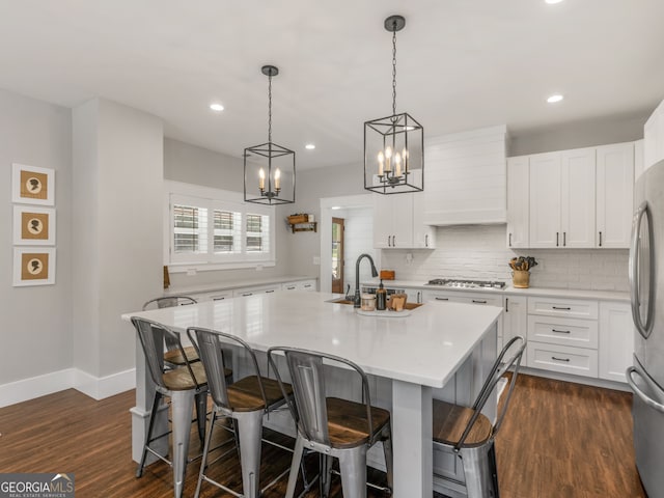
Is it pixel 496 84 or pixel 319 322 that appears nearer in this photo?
pixel 319 322

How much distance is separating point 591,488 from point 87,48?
14.0 ft

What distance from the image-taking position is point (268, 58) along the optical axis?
2.64 m

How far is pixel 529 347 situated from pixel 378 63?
3.24 metres

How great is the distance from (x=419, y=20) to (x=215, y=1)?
3.96ft

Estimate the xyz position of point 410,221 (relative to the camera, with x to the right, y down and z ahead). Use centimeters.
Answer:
(106, -37, 486)

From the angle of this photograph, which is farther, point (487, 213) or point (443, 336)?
point (487, 213)

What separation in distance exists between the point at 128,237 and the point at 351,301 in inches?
91.0

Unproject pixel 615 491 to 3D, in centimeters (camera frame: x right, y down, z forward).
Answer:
(161, 137, 204)

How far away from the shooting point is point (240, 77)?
2.92m

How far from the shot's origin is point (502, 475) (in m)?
2.18

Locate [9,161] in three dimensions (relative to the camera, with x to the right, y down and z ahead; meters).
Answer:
(-2.84, -0.77, 3.18)

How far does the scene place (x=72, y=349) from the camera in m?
3.59

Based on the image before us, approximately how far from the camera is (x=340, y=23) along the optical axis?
2225mm

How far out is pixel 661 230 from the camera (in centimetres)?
170

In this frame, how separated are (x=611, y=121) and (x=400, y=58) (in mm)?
2767

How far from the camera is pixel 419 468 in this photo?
4.44 feet

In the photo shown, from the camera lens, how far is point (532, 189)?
13.2 feet

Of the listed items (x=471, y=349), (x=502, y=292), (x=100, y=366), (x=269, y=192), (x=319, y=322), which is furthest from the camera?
(x=502, y=292)

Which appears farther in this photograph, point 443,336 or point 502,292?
point 502,292

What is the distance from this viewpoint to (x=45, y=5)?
6.82ft

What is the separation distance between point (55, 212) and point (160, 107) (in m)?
1.42

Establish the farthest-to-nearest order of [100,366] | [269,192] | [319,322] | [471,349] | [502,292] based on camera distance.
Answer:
[502,292]
[100,366]
[269,192]
[319,322]
[471,349]
